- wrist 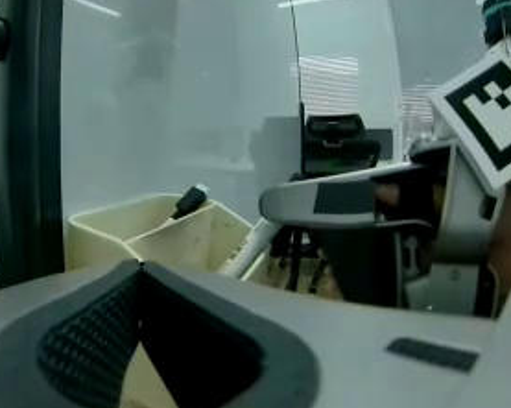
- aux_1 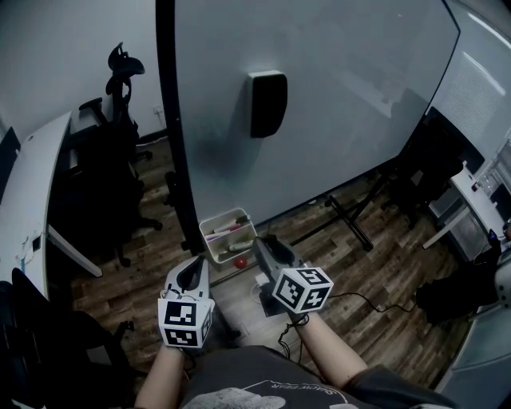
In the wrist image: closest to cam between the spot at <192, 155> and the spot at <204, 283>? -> Closer: the spot at <204, 283>
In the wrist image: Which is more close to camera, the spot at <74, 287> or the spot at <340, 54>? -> Looks like the spot at <74, 287>.
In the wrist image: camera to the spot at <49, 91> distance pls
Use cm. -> Around 11.5 cm.
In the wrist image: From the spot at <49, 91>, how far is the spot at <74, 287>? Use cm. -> About 11.4 cm apart.
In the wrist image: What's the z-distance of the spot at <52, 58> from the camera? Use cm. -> It's 11.3 cm away.
